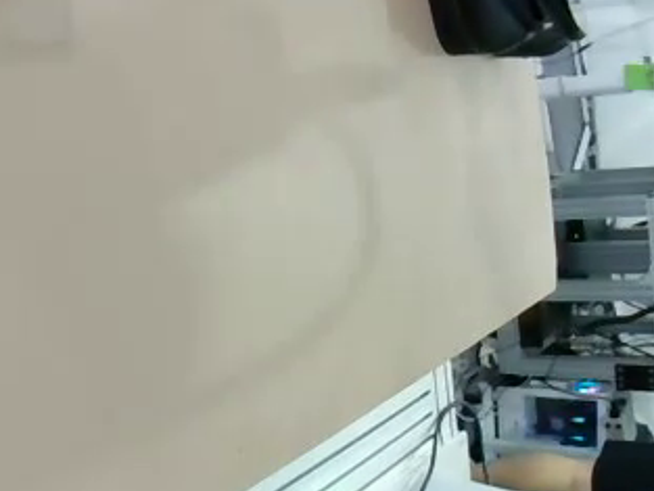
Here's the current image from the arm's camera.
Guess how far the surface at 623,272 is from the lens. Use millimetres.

2887

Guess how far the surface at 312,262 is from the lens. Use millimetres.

549

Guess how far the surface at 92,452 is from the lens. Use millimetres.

387

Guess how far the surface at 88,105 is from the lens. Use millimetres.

398

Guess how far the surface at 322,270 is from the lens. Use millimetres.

558

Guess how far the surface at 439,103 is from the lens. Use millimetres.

717

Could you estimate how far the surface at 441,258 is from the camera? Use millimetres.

706

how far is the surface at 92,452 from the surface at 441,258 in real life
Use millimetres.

408

